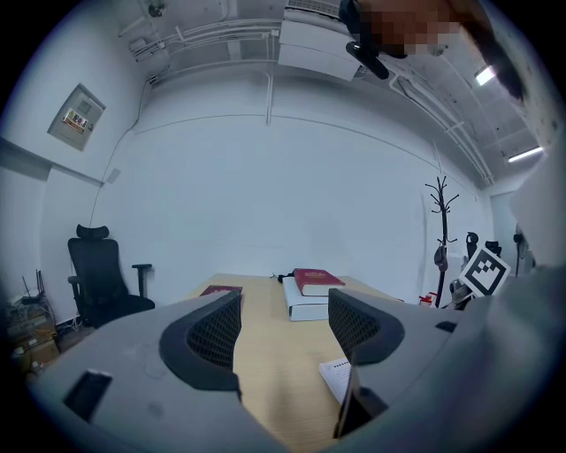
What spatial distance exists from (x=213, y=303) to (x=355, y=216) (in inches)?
43.92

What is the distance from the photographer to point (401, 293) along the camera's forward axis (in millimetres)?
1009

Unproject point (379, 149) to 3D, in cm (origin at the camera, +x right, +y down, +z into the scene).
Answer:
(97.6, -80.0, 110.4)

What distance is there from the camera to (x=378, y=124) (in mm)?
1148

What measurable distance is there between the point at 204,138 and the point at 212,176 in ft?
1.311

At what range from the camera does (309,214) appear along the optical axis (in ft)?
3.144

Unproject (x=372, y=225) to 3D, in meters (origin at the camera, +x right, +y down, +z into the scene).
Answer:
(0.736, -0.008, 1.014)

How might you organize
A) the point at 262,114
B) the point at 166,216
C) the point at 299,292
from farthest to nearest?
the point at 262,114 > the point at 166,216 > the point at 299,292

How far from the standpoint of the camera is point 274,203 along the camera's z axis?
936mm

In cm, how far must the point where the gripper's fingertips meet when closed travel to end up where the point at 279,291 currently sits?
60.8

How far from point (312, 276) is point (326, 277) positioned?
0.064 metres

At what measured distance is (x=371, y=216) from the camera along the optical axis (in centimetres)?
101.9

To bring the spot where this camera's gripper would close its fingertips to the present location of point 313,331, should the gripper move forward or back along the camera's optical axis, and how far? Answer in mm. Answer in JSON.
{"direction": "forward", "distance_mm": 224}

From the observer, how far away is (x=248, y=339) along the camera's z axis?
0.286 meters

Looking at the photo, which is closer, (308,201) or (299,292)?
(299,292)

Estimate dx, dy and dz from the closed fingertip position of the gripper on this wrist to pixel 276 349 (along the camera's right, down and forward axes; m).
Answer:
(-0.030, 0.248, 0.146)

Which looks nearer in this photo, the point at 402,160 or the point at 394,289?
the point at 394,289

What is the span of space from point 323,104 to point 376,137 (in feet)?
2.165

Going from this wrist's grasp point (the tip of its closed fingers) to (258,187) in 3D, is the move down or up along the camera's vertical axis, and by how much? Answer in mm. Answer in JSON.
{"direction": "up", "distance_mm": 335}

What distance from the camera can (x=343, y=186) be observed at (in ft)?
3.311

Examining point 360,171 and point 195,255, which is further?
point 360,171

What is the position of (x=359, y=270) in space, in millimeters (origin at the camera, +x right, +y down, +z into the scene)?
(596, 358, 971)

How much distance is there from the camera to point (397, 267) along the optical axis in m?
1.021

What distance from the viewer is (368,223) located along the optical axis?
1.010 m

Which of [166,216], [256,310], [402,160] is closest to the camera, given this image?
[256,310]

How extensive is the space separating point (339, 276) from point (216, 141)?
1469 millimetres

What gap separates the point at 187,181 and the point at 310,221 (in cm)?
100.4
